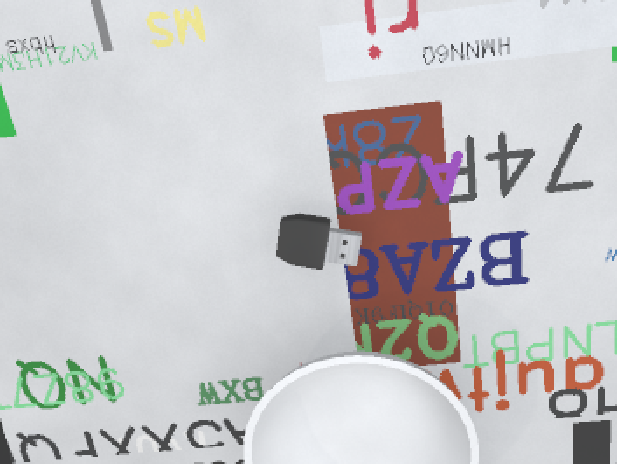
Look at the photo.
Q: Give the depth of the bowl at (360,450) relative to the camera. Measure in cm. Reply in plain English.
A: The camera is separated from the bowl at (360,450) by 24.2cm.
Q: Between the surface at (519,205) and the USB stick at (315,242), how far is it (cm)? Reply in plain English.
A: The estimated distance from the surface at (519,205) to the USB stick at (315,242) is 7.5cm.
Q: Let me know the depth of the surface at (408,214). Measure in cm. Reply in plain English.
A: Along the camera's viewing axis, the surface at (408,214) is 20.9cm out.
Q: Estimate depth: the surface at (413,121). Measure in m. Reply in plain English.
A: The camera sees the surface at (413,121) at a depth of 0.198m.
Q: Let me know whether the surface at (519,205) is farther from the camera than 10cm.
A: Yes
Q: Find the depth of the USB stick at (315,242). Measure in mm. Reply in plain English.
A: From where the picture was taken, the USB stick at (315,242) is about 209mm away.
